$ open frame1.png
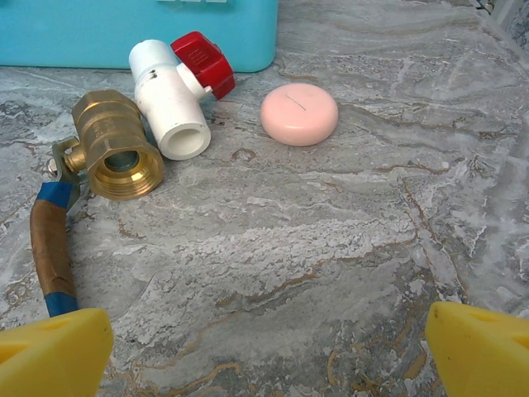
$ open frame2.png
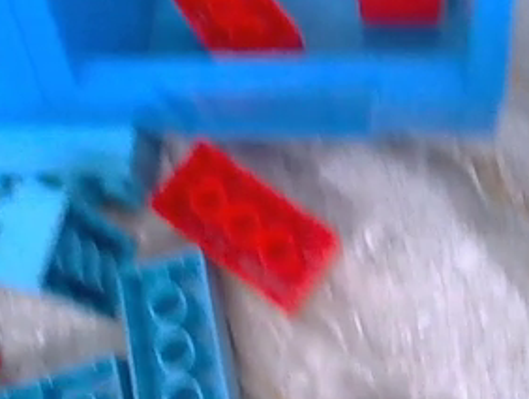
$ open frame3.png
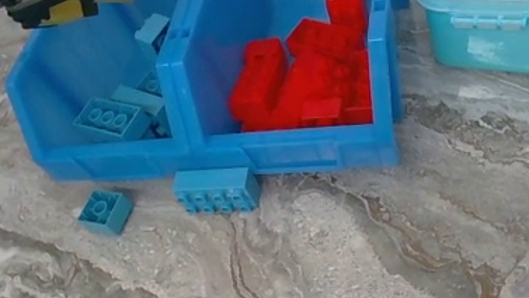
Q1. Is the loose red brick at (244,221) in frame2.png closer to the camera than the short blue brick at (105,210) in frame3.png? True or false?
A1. True

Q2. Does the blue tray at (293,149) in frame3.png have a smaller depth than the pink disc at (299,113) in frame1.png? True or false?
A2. False

